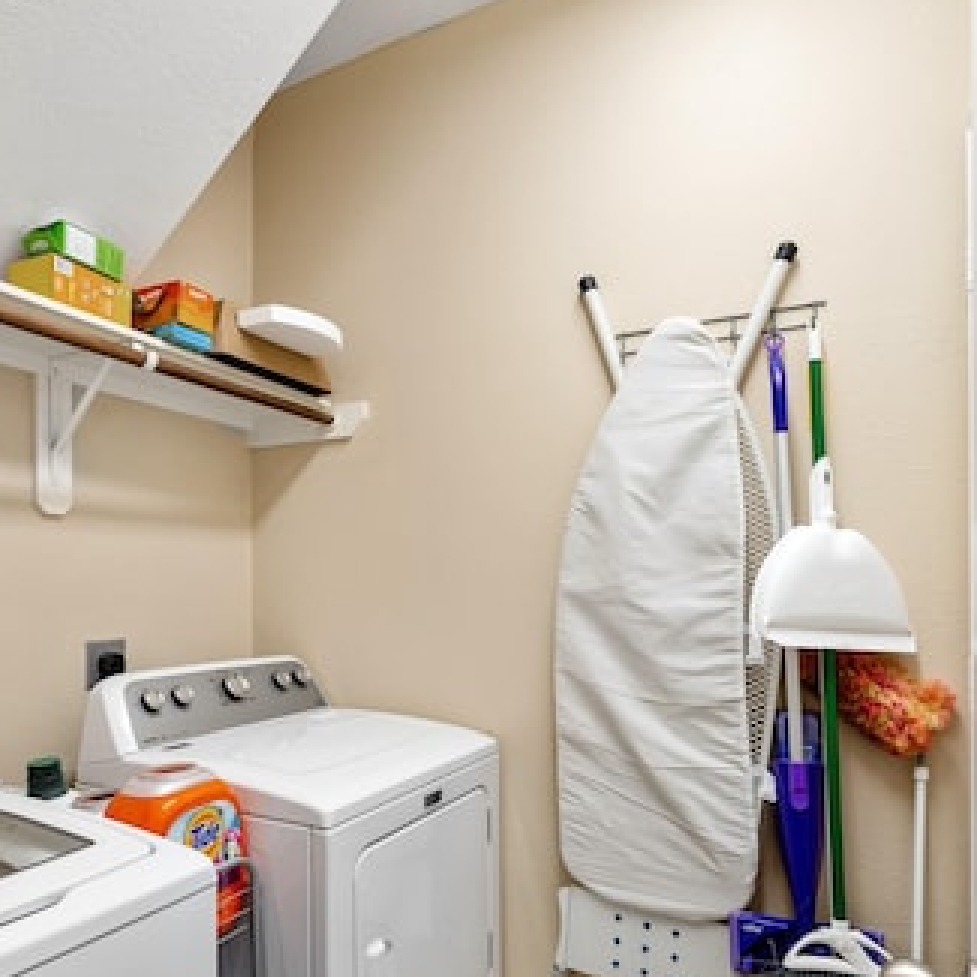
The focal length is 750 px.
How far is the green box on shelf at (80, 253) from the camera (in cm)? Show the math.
Edges: (23, 237), (126, 263)
Physical size ≈ 22.7 cm
Size in pixels = √((126 - 23)² + (263 - 237)²) = 106 px
Distance from the camera = focal length × physical size / size in pixels = 750 × 22.7 / 106 = 160.6 cm
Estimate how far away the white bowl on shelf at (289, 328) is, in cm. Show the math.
Edges: (238, 310), (343, 346)
Physical size ≈ 29.8 cm
Size in pixels = √((343 - 238)² + (346 - 310)²) = 111 px
Distance from the camera = focal length × physical size / size in pixels = 750 × 29.8 / 111 = 201.4 cm
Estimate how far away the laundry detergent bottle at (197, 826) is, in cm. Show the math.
Edges: (123, 784), (248, 916)
Physical size ≈ 31.8 cm
Size in pixels = √((248 - 123)² + (916 - 784)²) = 182 px
Distance from the camera = focal length × physical size / size in pixels = 750 × 31.8 / 182 = 131.0 cm
